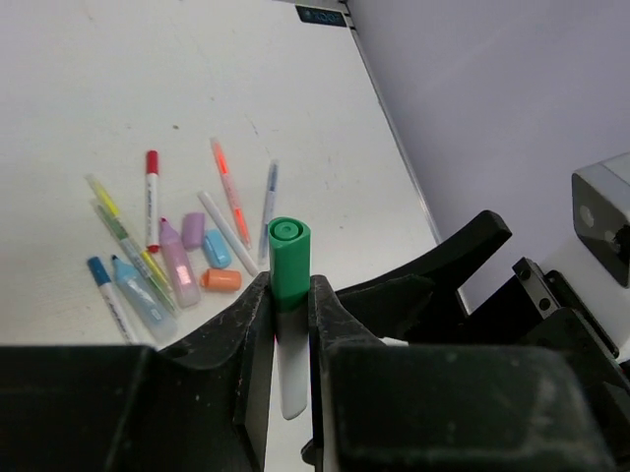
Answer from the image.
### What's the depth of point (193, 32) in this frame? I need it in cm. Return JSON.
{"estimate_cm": 53.5}

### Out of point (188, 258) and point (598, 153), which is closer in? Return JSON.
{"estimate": "point (188, 258)"}

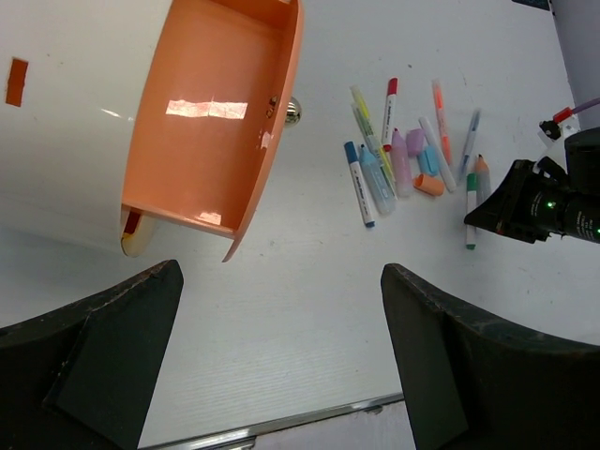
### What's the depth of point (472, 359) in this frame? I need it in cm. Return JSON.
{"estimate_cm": 7.3}

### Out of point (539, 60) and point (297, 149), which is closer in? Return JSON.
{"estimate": "point (297, 149)"}

